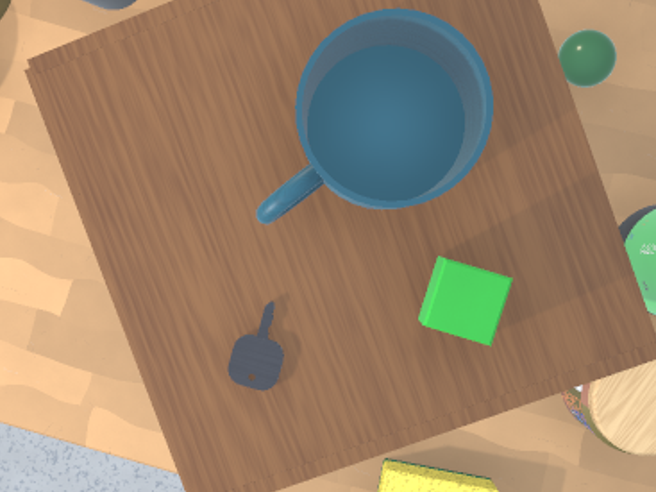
The cube at pixel (465, 301) or the spot at (630, 208): which one is farther away from the camera?
a) the spot at (630, 208) b) the cube at pixel (465, 301)
a
what depth is the spot at (578, 328) at
a) 0.247 m b) 0.533 m
b
Camera distance of the jar at pixel (642, 405)?
a) 0.712 m b) 1.151 m c) 1.861 m d) 0.440 m
a
Give me the depth of the mug at pixel (388, 113).
a) 1.000 m b) 0.527 m
b
The spot at (612, 190): less than 1.7 m from camera?
a) No b) Yes
b
Judging from the image, how far is the jar at pixel (642, 405) from the mug at pixel (388, 113)?
a) 0.322 m b) 0.634 m
a
Tell me the distance from the viewpoint to the spot at (68, 328).
a) 0.810 m b) 1.148 m
a
the spot at (599, 237) further than 0.3 m from cam
a) Yes b) No
a
